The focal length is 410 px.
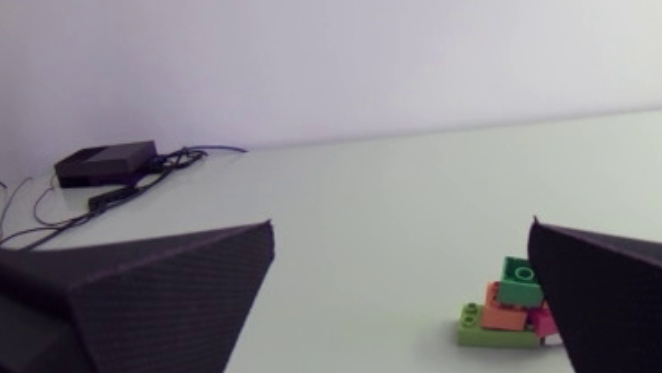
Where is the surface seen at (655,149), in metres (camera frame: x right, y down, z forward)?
(0.524, -0.042, 0.509)

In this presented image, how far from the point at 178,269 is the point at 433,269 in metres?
0.348

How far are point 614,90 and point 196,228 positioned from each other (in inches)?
32.65

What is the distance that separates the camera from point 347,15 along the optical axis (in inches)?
27.83

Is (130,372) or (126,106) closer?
(130,372)

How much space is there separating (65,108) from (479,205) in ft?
3.229

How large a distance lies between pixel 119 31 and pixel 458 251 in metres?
0.820

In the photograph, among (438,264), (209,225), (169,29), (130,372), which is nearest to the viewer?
(130,372)

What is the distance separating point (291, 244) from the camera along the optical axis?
1.579ft

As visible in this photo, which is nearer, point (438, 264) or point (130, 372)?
point (130, 372)

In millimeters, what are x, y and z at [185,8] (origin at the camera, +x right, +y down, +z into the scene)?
(-310, -347, 740)

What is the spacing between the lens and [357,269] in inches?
16.29

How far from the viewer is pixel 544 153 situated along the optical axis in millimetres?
590

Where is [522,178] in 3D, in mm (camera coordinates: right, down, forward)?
(269, -6, 532)

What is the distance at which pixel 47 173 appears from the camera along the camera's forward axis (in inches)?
36.43

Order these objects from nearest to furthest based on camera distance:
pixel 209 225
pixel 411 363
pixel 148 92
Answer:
pixel 411 363, pixel 209 225, pixel 148 92

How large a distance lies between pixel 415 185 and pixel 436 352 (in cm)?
31.3

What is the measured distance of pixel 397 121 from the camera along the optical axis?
780mm

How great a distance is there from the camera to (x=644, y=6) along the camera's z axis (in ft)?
1.961

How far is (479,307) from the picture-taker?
0.985ft

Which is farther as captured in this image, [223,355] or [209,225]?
[209,225]

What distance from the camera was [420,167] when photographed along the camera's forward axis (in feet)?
2.070

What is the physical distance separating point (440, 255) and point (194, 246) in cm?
36.6
